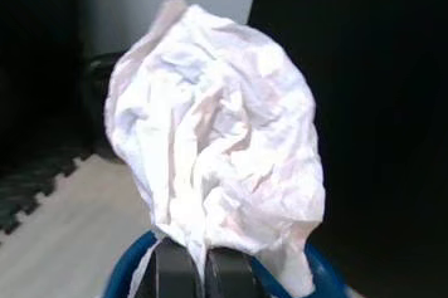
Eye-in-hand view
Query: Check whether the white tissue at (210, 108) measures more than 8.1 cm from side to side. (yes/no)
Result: no
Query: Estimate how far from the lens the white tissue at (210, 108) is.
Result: 12.3 cm
